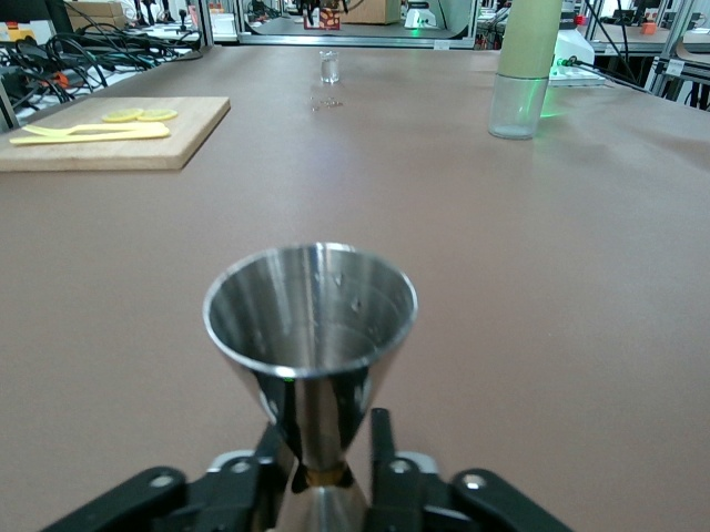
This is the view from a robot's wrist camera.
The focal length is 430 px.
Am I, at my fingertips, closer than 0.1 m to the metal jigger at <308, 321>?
Yes.
